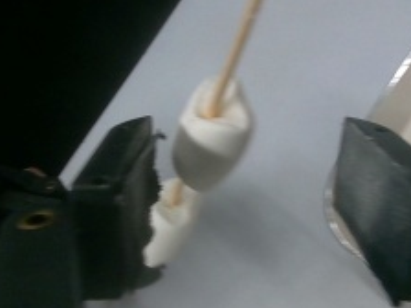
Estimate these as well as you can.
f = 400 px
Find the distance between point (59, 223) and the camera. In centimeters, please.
About 7 centimeters from the camera.

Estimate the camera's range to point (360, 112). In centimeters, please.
It's 21 centimeters away.

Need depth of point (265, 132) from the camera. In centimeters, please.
About 26 centimeters from the camera.

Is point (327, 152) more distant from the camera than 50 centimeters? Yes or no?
no

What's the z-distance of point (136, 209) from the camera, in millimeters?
About 82 millimeters.

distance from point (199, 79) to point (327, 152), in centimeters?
Looks like 16 centimeters.

